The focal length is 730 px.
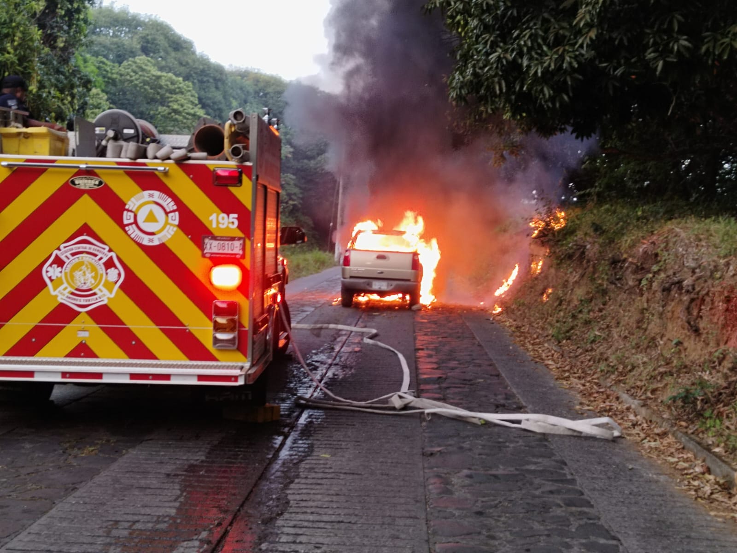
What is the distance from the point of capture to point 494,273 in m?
21.7

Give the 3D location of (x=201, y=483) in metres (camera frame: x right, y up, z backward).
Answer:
(-1.17, -1.44, -5.11)

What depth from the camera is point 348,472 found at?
5453 millimetres

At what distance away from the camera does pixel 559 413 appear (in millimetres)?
7480

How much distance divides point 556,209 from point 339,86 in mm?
11168

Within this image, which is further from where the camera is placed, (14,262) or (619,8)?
(619,8)

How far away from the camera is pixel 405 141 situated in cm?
2434

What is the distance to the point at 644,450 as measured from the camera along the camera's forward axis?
6328 mm

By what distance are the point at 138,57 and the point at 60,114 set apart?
40.4 m

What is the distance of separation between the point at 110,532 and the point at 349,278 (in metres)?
12.4

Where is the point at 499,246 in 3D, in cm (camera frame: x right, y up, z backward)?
(401, 93, -2242)

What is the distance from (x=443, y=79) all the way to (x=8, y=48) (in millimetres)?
10829

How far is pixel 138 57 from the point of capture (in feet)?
177

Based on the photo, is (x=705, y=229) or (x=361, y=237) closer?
(x=705, y=229)

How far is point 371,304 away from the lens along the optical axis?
1795 centimetres

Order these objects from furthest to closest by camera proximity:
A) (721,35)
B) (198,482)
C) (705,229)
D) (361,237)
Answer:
1. (361,237)
2. (705,229)
3. (721,35)
4. (198,482)

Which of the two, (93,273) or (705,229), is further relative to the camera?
(705,229)

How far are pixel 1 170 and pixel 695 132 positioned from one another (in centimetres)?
944

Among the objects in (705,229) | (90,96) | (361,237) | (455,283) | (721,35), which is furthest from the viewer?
(455,283)

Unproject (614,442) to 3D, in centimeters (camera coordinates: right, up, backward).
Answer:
(222, -150, -658)

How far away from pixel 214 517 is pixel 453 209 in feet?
68.4

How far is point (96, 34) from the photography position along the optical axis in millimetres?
66625

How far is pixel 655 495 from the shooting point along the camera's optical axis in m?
5.22
